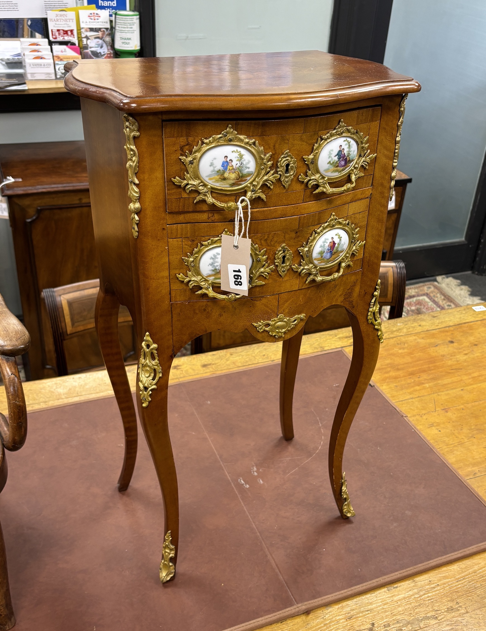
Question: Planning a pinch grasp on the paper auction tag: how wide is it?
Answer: 3.9 cm

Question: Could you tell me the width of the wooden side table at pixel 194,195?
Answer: 39.7 cm

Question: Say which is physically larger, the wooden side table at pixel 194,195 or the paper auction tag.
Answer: the wooden side table

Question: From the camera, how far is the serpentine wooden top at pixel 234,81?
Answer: 120.4 cm

